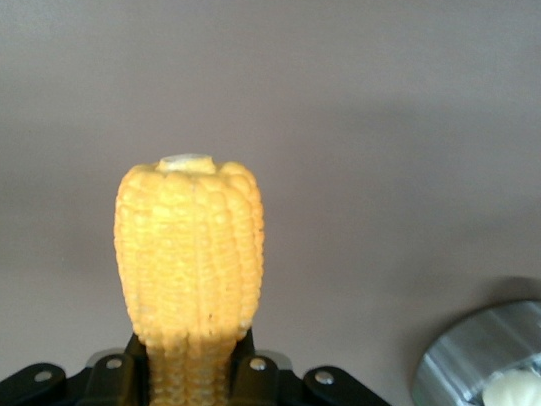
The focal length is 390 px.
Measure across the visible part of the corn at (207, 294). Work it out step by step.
True size ≈ 4.3 cm
Edge pixels: (124, 294), (259, 294)
Apparent size = 259 - 124 = 135 px
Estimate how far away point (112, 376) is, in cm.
11.1
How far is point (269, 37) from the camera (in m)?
0.36
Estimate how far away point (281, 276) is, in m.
0.44
